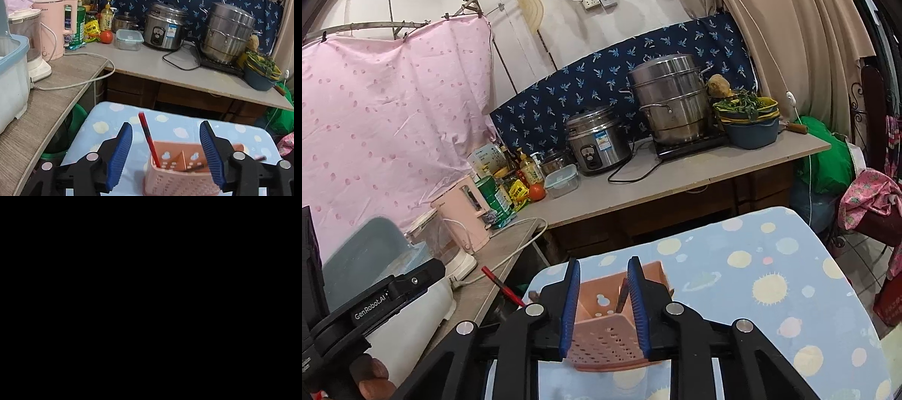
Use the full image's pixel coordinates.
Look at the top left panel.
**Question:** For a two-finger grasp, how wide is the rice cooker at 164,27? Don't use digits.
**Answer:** Twenty-six centimetres.

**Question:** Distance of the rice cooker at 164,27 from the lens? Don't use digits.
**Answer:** Eighty-six centimetres.

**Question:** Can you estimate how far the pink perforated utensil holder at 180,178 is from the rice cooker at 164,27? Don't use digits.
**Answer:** Seventy-eight centimetres.

